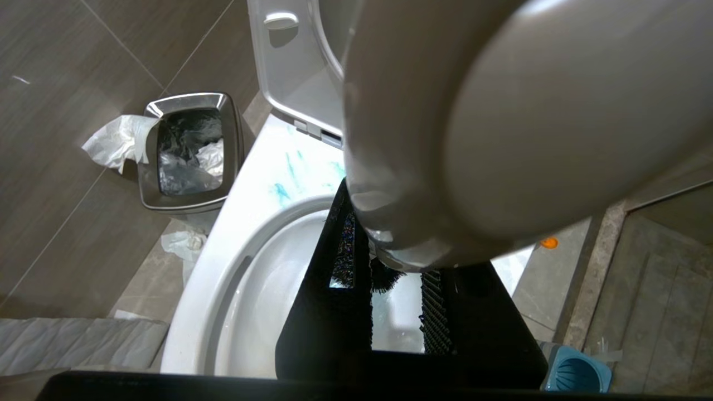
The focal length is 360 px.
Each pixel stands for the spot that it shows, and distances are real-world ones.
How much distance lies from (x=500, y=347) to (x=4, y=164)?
0.689m

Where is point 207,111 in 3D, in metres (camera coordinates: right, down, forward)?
(-0.286, -0.170, 0.688)

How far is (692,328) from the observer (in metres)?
0.789

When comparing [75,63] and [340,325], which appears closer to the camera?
[340,325]

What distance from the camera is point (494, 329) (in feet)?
0.254

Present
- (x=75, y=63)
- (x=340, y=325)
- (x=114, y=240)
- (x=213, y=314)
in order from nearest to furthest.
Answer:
1. (x=340, y=325)
2. (x=213, y=314)
3. (x=75, y=63)
4. (x=114, y=240)

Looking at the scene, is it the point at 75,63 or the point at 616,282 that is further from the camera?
the point at 616,282

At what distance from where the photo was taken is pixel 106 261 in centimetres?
77.5

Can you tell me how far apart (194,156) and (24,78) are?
0.288 metres

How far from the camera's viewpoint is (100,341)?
661 millimetres

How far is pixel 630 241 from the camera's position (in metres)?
0.857

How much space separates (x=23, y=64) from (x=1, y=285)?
36.9cm

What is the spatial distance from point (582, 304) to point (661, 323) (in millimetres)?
187

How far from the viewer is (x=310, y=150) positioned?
0.497 m

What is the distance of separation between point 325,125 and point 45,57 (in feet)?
1.340

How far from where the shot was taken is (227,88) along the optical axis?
892 millimetres

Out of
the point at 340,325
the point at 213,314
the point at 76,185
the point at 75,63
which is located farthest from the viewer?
the point at 76,185

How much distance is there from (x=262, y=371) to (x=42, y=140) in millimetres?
480

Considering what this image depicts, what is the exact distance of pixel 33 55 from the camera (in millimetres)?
482

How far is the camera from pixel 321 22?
0.308 metres

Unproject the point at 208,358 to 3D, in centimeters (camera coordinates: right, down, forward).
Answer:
(-18.8, 20.1, 45.3)

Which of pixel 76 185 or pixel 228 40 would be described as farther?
pixel 228 40

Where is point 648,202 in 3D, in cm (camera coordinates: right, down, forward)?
(64.1, 0.5, 77.5)
